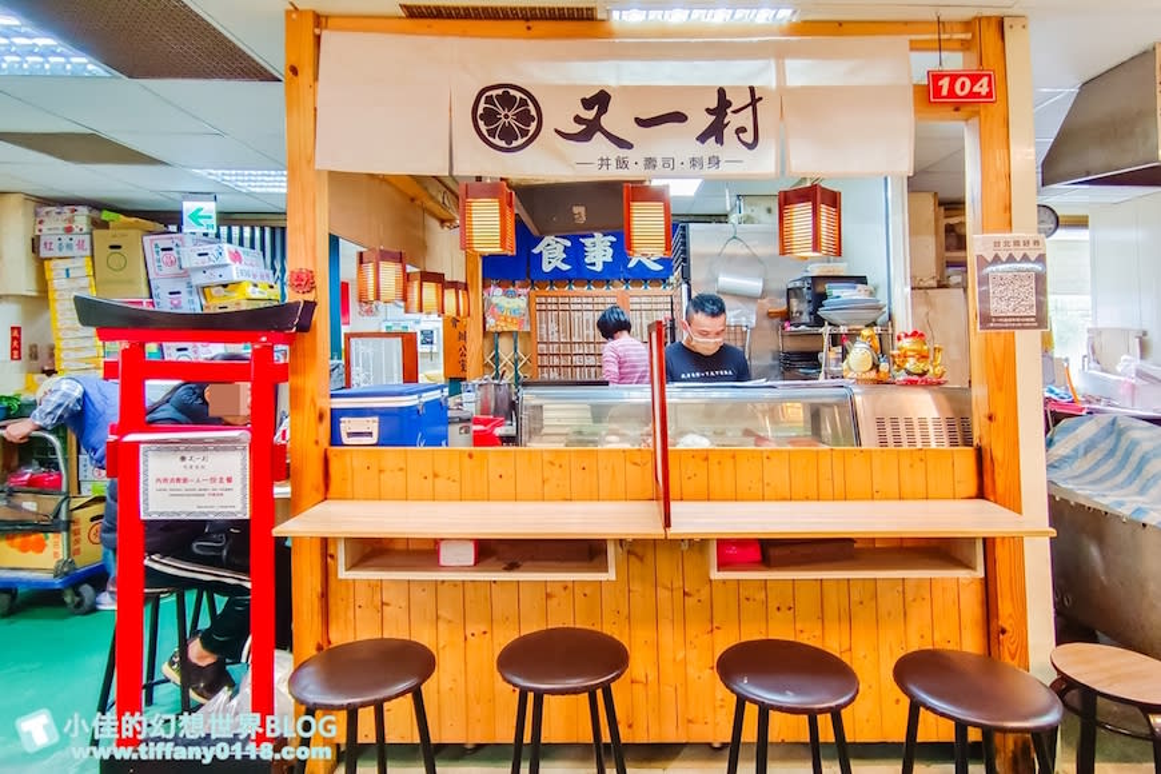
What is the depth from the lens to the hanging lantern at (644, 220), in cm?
283.0
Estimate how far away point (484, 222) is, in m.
2.76
